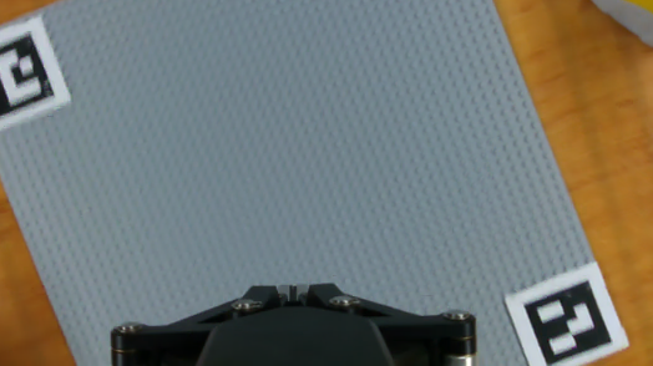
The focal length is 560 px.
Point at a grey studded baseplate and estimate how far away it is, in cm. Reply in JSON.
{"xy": [294, 141], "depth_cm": 41.5}
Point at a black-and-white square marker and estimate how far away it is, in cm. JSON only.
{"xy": [571, 333], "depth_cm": 41.1}
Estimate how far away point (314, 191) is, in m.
0.415
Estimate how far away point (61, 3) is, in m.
0.418
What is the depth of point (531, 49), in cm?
41.0
